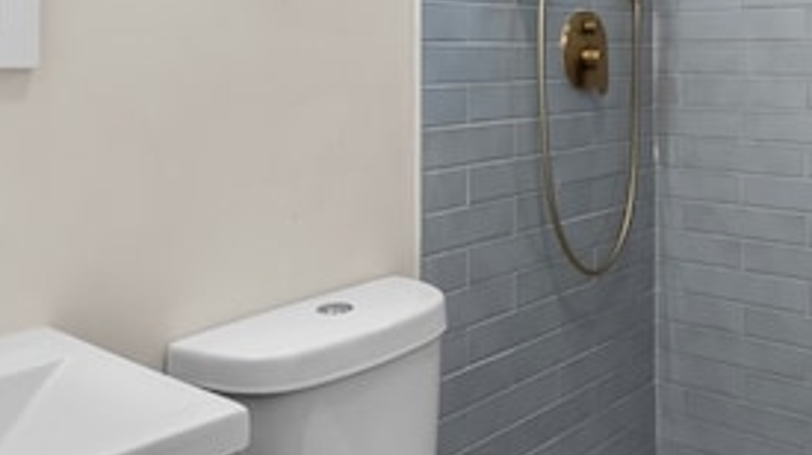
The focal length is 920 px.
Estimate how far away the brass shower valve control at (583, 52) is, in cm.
201.9
